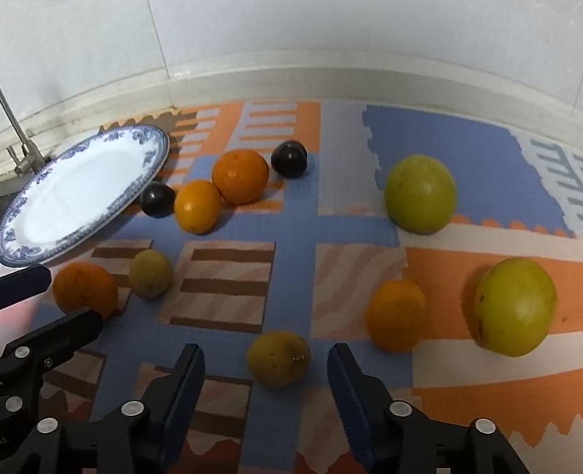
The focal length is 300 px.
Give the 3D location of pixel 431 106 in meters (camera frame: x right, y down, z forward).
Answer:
(0.176, -0.166, 0.327)

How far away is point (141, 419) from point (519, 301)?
15.1cm

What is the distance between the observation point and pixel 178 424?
2.74 inches

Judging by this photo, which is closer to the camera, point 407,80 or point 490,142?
point 490,142

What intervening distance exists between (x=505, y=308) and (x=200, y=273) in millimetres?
167

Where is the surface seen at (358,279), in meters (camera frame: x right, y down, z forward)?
(0.038, 0.023, 0.167)

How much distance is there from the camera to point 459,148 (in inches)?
10.20

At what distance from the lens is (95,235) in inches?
8.15

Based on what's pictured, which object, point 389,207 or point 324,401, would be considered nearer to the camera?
point 324,401

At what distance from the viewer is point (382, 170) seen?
0.23 meters

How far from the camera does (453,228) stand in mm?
191

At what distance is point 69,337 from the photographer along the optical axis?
0.338 feet

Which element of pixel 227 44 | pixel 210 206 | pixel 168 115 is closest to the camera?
pixel 210 206

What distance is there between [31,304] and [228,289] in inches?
6.39

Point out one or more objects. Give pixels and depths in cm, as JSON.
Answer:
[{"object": "empty blue-rimmed white plate", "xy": [38, 238], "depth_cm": 21.0}, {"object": "small yellow-brown fruit", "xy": [277, 357], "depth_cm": 11.8}, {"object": "small orange", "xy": [395, 315], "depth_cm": 12.5}]

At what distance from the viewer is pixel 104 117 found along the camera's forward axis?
363 mm

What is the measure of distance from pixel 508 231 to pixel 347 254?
0.439 ft

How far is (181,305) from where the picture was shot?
6.32 inches
